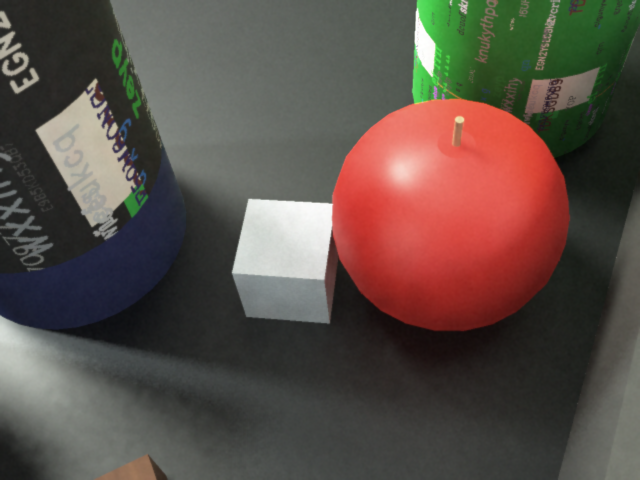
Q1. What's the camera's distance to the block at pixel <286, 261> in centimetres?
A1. Approximately 23.9 cm

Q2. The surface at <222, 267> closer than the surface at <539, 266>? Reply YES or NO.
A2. NO

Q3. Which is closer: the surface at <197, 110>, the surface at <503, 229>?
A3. The surface at <503, 229>

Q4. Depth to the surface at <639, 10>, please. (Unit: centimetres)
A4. Approximately 24.2 cm

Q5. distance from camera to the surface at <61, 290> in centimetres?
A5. Approximately 24.5 cm

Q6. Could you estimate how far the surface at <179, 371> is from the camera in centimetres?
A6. Approximately 25.3 cm

